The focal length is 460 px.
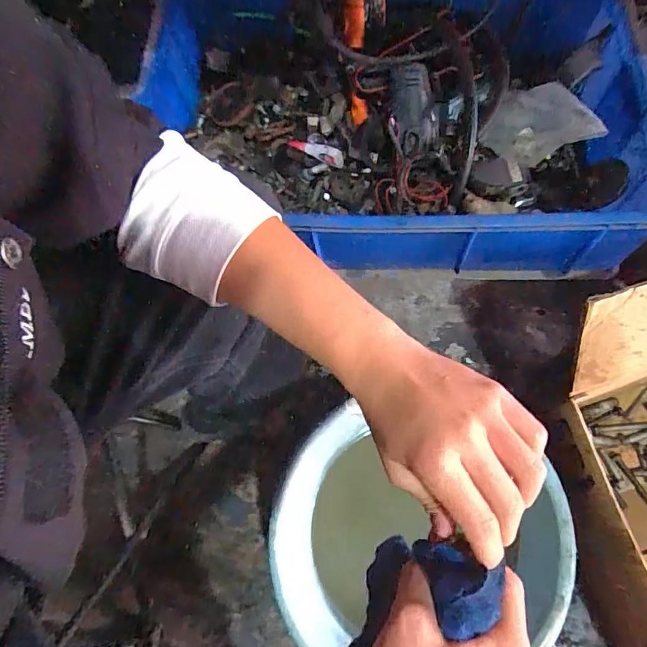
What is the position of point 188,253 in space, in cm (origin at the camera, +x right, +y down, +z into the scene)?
(-8.9, -4.8, 31.9)

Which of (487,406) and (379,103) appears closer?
(487,406)

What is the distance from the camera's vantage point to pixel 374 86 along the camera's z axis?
0.671 meters

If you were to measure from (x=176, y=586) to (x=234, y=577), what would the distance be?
0.086 meters

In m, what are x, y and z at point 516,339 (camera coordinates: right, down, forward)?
(0.384, 0.032, 0.864)

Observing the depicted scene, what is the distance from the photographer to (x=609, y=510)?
558 mm

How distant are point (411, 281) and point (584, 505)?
0.467 metres

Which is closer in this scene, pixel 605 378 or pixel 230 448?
pixel 605 378

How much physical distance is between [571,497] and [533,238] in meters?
0.356

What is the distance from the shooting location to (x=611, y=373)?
0.571m

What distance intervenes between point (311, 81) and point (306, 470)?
0.593m

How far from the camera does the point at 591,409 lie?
2.434 ft

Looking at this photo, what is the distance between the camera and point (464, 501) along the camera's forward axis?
237mm

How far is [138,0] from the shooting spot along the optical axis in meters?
0.473

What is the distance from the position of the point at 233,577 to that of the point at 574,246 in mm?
715

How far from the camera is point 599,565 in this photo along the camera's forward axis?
0.563 m

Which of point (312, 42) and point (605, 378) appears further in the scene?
point (312, 42)

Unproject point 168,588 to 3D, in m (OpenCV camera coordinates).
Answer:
(-0.234, 0.410, 0.743)

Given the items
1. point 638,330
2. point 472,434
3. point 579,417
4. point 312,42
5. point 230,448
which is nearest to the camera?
point 472,434

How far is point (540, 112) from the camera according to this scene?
581 millimetres

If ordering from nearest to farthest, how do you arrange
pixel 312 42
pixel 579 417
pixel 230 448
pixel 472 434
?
pixel 472 434 < pixel 579 417 < pixel 312 42 < pixel 230 448

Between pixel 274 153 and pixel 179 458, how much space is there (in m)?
0.527

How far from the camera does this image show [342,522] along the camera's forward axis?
68.0 cm
